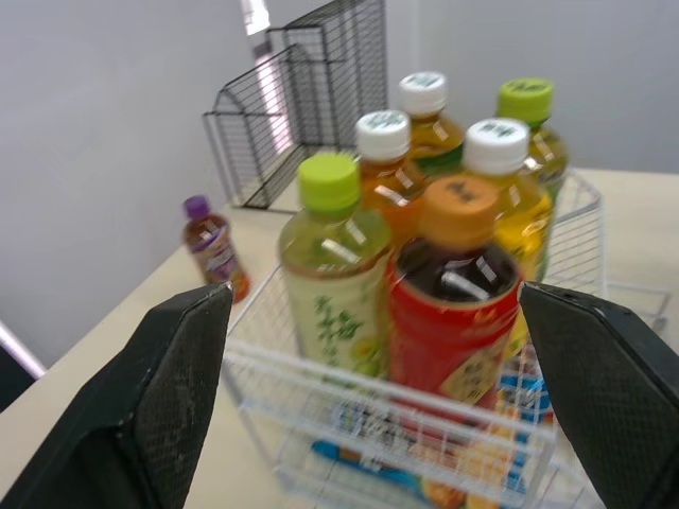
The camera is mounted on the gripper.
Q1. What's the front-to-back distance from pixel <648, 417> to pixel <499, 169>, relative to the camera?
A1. Around 13.5 cm.

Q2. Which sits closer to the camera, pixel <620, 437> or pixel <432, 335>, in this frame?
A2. Pixel <620, 437>.

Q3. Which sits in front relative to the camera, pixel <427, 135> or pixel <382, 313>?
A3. Pixel <382, 313>.

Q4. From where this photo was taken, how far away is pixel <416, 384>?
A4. Around 21.2 cm.

